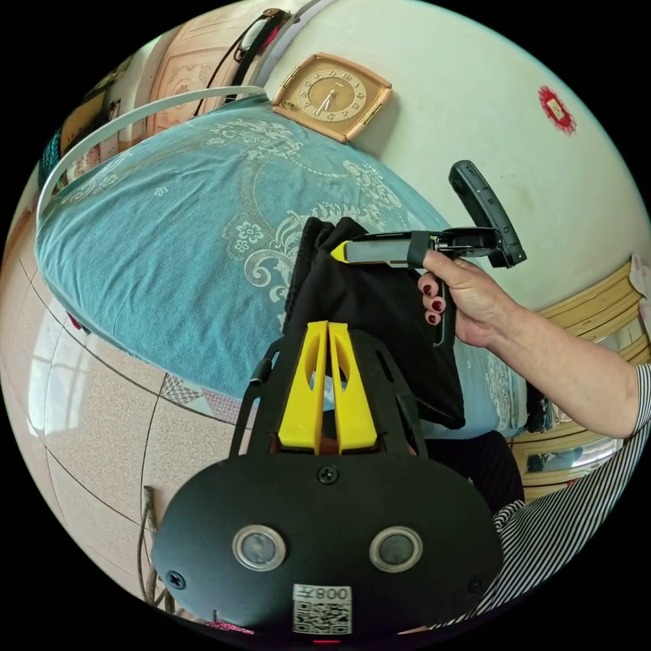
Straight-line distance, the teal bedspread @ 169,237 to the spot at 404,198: 0.796 m.
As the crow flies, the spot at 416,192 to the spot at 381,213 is 0.522 m.
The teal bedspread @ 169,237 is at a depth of 0.180 m.
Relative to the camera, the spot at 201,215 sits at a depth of 0.212 m.
